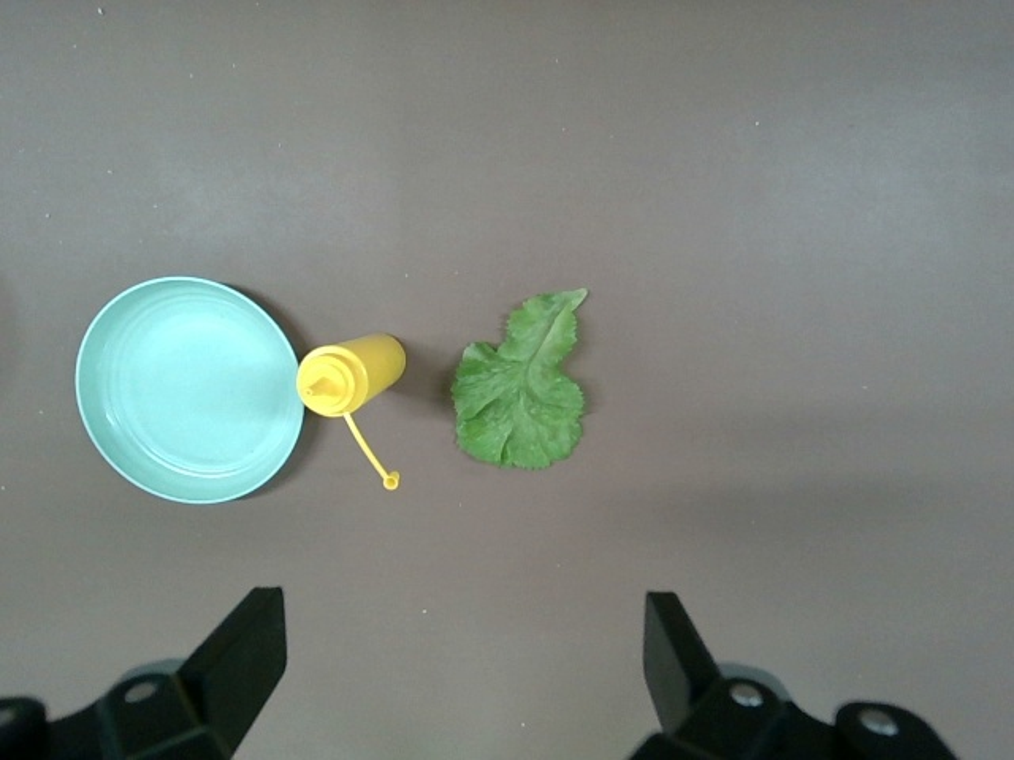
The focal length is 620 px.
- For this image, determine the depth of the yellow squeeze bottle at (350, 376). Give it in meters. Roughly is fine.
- About 0.39 meters
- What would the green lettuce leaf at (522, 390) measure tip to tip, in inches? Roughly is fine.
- About 6 inches
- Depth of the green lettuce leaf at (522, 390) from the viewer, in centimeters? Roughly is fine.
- About 53 centimeters
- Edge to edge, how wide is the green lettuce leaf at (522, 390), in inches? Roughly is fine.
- About 4 inches
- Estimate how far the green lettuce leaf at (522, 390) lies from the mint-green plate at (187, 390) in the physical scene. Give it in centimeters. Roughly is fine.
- About 30 centimeters
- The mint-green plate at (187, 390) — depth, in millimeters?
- About 542 millimeters
